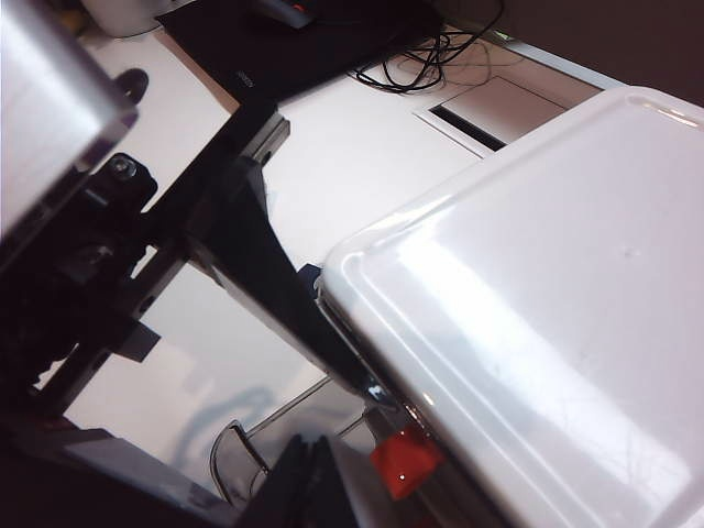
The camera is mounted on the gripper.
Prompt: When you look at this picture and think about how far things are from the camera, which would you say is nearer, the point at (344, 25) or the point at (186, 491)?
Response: point at (186, 491)

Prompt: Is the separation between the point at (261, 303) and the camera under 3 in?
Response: No

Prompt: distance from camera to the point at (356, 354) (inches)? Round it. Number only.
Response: 7

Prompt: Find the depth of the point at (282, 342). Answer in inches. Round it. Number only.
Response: 14

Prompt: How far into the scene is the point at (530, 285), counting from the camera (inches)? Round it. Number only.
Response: 6

